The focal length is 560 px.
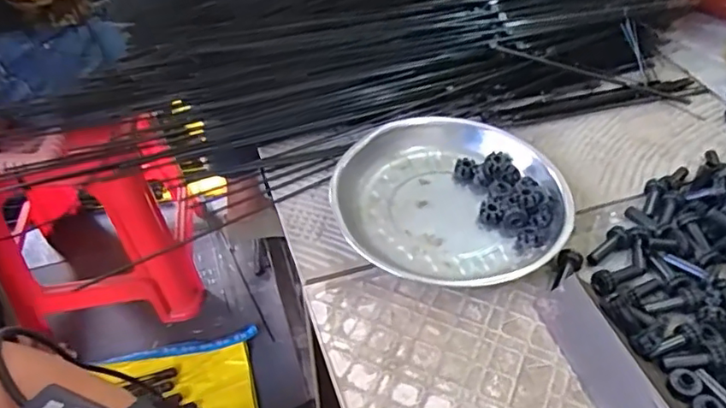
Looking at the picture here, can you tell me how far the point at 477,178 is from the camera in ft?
1.600

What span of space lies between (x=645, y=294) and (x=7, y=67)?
1.043m

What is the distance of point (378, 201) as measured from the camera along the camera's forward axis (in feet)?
1.551

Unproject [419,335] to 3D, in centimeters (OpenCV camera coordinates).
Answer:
(3.9, 9.1, 38.3)

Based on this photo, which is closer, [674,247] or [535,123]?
[674,247]

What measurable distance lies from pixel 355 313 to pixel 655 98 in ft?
1.373

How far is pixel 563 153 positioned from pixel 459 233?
15.2 cm

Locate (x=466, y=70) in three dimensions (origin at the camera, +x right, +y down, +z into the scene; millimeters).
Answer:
(105, -135, 573)

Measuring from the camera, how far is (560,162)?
0.515 m

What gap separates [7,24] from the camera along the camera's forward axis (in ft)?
3.141

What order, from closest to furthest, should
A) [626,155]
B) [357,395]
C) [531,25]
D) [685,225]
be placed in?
[357,395] < [685,225] < [626,155] < [531,25]

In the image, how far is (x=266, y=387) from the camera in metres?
1.222

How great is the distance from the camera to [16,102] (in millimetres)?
1008

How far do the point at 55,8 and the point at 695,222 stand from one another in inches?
39.94

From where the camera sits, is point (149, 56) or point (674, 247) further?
point (149, 56)

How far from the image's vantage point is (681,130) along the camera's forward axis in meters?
0.559

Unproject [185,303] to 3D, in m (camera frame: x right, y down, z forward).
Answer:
(-0.428, 0.240, 1.356)

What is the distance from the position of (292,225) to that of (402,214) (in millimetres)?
91

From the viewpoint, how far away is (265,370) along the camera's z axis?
4.095 ft

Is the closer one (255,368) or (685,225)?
(685,225)

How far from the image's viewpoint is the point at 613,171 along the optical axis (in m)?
0.509

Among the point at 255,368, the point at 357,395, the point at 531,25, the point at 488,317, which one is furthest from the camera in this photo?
the point at 255,368

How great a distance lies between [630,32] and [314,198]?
40.0 cm
